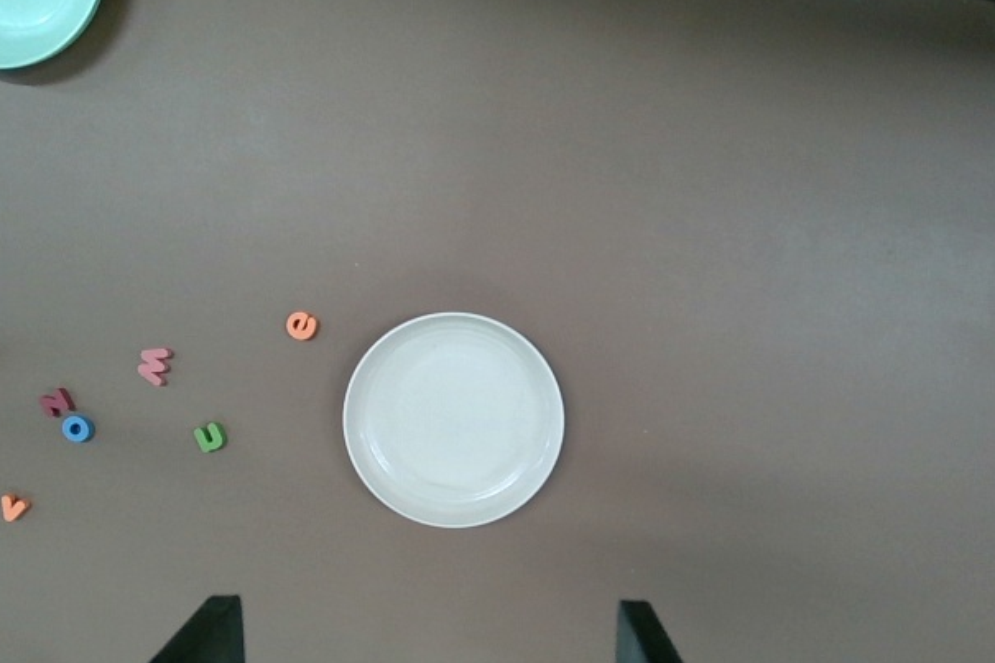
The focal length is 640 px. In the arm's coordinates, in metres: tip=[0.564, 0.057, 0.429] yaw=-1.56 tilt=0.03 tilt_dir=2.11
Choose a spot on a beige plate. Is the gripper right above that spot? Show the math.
Beige plate: pixel (454, 418)
Spot straight below the gripper: (473, 387)
Error right in the image ≈ -0.017 m
Error up in the image ≈ -0.029 m
Image right, in the arm's axes = (cos(yaw), sin(yaw)) = (cos(-1.56), sin(-1.56)) = (0.011, -1.000)
Image up, in the arm's axes = (-sin(yaw), cos(yaw)) = (1.000, 0.011)
Move = error right * image right + error up * image up = -0.017 * (0.011, -1.000) + (-0.029) * (1.000, 0.011) = (-0.029, 0.017) m
Goal = tip + move = (0.564, 0.057) + (-0.029, 0.017) = (0.535, 0.074) m
Length of the move = sqrt((-0.029)^2 + 0.017^2) = 0.034 m
Lined up (within 0.02 m)? 0.034 >= 0.02, so no
